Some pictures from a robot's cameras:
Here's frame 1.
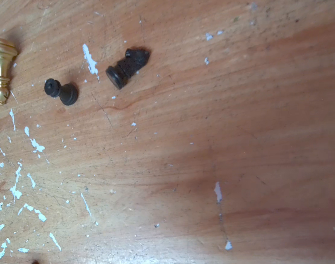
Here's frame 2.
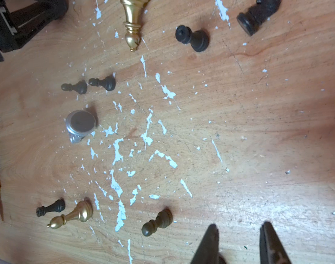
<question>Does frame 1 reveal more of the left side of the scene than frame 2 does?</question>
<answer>no</answer>
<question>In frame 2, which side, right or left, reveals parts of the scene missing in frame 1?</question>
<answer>left</answer>
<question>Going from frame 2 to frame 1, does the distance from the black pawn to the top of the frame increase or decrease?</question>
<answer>increase</answer>
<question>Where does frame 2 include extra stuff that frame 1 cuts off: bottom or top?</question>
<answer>bottom</answer>
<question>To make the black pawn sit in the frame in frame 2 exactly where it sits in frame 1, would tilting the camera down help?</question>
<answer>no</answer>
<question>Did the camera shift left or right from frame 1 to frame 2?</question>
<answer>left</answer>
